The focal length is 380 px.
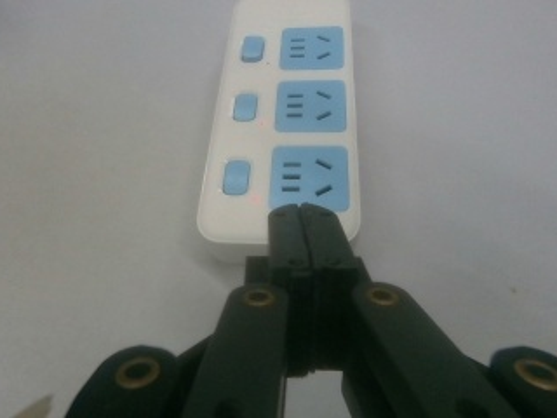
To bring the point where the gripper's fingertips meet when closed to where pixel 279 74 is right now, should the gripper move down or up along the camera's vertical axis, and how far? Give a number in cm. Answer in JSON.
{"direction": "up", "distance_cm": 7.8}

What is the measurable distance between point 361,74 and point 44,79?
0.699ft

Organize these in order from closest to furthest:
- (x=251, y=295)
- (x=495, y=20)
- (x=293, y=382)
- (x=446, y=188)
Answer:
(x=251, y=295) < (x=293, y=382) < (x=446, y=188) < (x=495, y=20)

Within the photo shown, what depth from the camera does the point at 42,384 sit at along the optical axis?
0.163m

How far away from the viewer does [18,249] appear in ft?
0.636

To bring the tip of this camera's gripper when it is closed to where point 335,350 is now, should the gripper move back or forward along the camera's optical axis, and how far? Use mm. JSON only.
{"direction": "back", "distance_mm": 32}

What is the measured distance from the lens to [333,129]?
7.12 inches

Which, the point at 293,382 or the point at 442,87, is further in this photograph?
the point at 442,87

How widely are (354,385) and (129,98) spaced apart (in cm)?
22.6

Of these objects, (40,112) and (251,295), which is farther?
(40,112)

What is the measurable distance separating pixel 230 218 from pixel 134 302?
0.211ft

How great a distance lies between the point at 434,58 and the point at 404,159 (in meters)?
0.081

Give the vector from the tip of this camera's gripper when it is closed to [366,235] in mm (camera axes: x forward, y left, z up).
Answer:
(75, -38, -7)

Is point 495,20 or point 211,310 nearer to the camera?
point 211,310

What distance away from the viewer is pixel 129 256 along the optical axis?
189 mm

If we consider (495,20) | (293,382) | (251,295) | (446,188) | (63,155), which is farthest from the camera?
(495,20)

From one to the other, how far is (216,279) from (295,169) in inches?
2.52

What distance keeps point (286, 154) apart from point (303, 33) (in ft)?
0.274

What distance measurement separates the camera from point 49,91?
247 millimetres

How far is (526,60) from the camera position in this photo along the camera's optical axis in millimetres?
234

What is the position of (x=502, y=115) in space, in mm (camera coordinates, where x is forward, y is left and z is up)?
(216, -126, 52)

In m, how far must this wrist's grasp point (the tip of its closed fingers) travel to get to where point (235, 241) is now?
0.052

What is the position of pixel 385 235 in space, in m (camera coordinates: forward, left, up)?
(0.187, -0.052, -0.013)

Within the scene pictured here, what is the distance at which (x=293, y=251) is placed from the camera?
8.8cm

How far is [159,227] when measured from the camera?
0.195 metres

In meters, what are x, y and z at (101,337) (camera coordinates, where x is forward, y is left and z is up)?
(0.171, 0.081, -0.059)

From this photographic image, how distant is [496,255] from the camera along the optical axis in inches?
7.06
